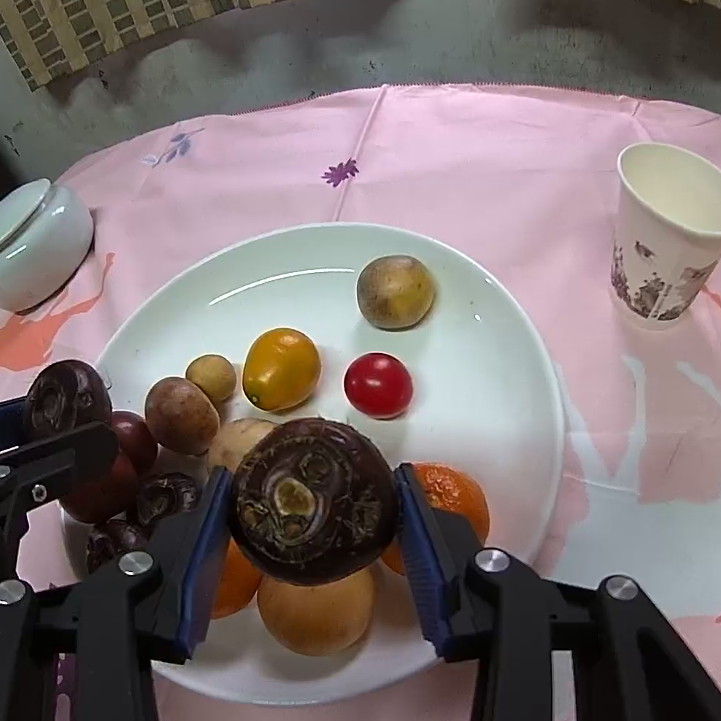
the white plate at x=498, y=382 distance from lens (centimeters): 20.3
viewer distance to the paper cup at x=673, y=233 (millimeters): 142
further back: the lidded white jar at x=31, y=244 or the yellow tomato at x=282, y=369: lidded white jar
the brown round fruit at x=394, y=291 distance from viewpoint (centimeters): 22.5
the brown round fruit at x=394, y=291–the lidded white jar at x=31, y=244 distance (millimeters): 323
